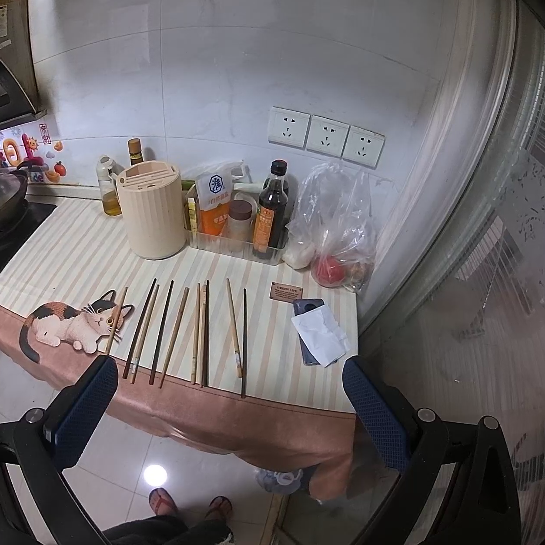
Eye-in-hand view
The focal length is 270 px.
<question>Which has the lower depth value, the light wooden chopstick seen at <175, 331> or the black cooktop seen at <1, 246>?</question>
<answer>The light wooden chopstick.</answer>
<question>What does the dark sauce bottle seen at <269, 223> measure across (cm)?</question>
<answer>About 5.8 cm.</answer>
